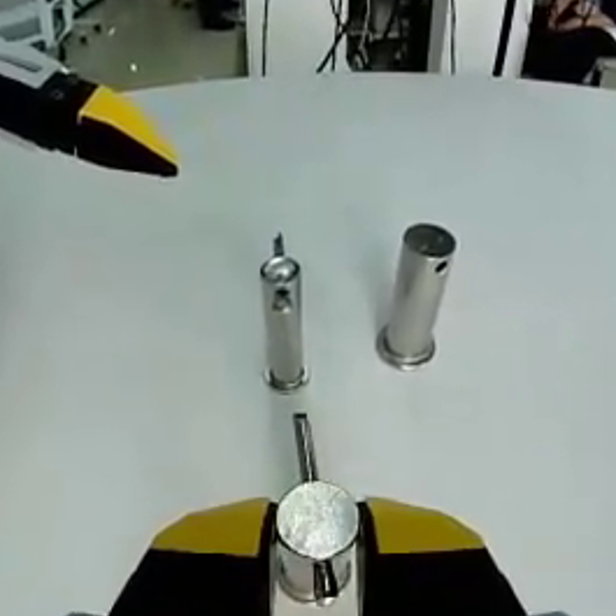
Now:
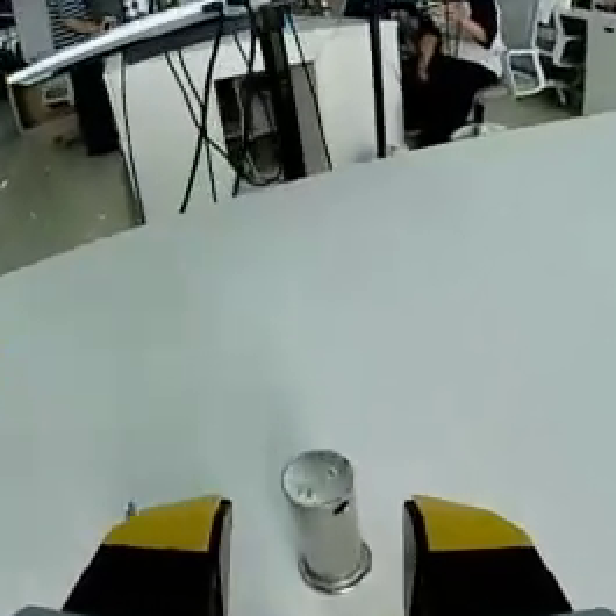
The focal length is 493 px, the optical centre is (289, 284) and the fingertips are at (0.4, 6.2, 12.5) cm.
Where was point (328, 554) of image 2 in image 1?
[408, 330]
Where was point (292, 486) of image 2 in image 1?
[411, 238]
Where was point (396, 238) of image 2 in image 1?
[505, 141]
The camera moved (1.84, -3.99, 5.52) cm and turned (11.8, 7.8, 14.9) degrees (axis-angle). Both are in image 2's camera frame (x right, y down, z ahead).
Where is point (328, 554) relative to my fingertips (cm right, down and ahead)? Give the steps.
Match in image 1: (408, 330)
Lens distortion: too large to triangulate
Depth: about 13.4 cm
Right of the camera: about 1.2 cm
Down from the camera: about 8.3 cm
Offset = (right, down, depth) - fingertips = (1.2, 8.3, 13.4) - (0.4, 6.2, 12.5) = (0.8, 2.1, 0.9) cm
Would closing now pinch that exact spot? no
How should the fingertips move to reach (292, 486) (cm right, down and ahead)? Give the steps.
Match in image 1: (411, 238)
Lens distortion: too large to triangulate
Depth: about 12.1 cm
Right of the camera: about 0.1 cm
Down from the camera: about 5.3 cm
Offset = (right, down, depth) - fingertips = (0.1, 5.3, 12.1) - (0.4, 6.2, 12.5) = (-0.3, -0.9, -0.4) cm
Would closing now pinch that exact spot? yes
